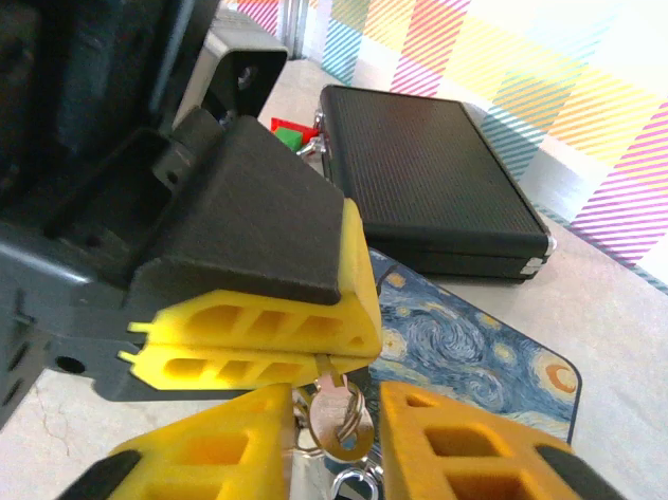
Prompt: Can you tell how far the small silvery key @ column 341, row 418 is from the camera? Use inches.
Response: About 3.8 in.

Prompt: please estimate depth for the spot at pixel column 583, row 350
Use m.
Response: About 0.383 m.

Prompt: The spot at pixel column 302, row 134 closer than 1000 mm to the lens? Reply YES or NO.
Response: YES.

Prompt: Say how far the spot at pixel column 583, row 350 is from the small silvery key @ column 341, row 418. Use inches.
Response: About 14.5 in.

